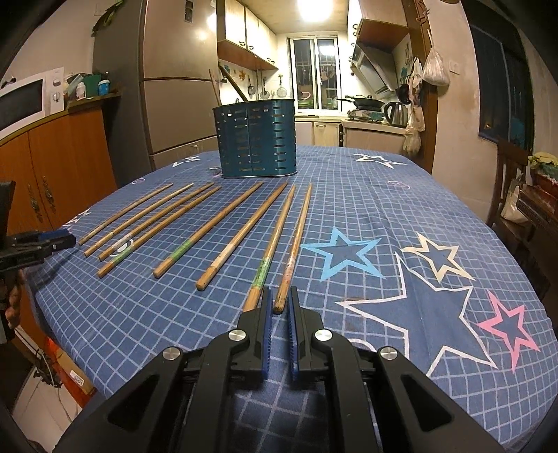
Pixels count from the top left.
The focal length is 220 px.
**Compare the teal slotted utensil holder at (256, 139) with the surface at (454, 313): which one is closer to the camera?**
The surface at (454, 313)

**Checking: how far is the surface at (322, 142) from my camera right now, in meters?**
Approx. 2.71 meters

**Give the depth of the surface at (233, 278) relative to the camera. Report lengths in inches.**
Approx. 6 inches

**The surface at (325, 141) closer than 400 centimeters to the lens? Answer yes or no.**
Yes

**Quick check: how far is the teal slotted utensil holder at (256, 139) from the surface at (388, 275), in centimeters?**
Approx. 30 centimeters

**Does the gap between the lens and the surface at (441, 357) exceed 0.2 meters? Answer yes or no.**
No

